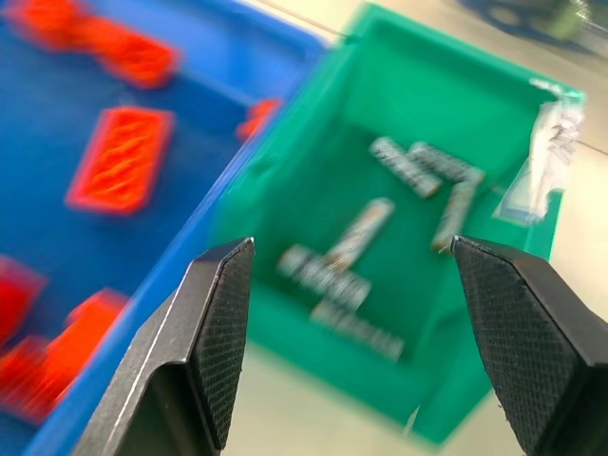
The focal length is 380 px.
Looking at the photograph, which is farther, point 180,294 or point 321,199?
point 321,199

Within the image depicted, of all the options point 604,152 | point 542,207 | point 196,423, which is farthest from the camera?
point 604,152

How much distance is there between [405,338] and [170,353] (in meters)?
0.17

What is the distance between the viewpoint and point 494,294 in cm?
8.0

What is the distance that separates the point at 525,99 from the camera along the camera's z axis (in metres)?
0.20

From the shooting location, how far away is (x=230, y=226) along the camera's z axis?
14.5 cm

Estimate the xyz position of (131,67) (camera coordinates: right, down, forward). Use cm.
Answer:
(-10.7, -10.2, 23.8)

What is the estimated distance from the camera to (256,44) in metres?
0.21

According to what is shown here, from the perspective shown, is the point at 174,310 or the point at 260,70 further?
the point at 260,70

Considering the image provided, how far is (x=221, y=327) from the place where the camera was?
0.07 metres

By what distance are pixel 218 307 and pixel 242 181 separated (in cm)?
7.9

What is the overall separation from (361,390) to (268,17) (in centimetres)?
19.2

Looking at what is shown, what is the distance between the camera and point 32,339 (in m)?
0.16

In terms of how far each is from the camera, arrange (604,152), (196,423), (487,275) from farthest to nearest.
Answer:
(604,152), (487,275), (196,423)

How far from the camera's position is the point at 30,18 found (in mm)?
238

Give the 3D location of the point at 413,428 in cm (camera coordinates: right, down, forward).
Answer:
(4.6, 8.1, 14.9)

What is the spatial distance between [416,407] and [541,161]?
126 mm

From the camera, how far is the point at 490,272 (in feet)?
0.27

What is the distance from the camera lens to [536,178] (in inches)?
6.68

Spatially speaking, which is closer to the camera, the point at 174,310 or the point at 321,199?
the point at 174,310

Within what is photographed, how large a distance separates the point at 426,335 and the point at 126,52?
0.823 feet

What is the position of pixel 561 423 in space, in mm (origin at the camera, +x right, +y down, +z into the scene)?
(43, 32, 61)

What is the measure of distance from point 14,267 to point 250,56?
0.553ft
